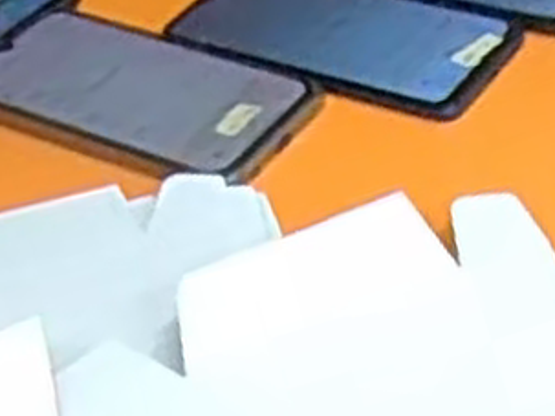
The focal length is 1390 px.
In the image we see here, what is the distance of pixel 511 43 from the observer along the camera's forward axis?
0.629m

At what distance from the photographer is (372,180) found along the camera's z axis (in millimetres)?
586

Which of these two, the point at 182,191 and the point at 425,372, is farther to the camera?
the point at 182,191

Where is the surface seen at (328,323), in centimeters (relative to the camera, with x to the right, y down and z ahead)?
(1.8, 4.1, 49.1)

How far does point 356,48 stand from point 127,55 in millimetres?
110

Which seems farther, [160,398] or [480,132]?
[480,132]

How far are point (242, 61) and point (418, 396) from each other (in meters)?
0.229

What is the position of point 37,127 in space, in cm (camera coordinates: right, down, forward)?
(-10.7, -3.6, 63.1)

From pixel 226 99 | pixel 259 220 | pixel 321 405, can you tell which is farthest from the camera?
pixel 226 99

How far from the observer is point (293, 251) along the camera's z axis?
50.4 centimetres

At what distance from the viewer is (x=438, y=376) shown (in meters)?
0.475

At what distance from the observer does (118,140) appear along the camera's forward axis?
613 millimetres

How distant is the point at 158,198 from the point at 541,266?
0.541ft

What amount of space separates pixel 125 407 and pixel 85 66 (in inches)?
9.21

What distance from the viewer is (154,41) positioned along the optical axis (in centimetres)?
66.6

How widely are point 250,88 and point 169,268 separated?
0.381 feet

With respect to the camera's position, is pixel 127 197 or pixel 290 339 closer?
pixel 290 339

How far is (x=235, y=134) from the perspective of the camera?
0.606 metres

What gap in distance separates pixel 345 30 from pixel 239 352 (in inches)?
8.76

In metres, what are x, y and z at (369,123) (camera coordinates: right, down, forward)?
(0.040, -0.037, 0.608)

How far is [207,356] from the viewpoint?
0.483 m

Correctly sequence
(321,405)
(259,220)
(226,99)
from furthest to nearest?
(226,99), (259,220), (321,405)

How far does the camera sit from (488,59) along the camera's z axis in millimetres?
621
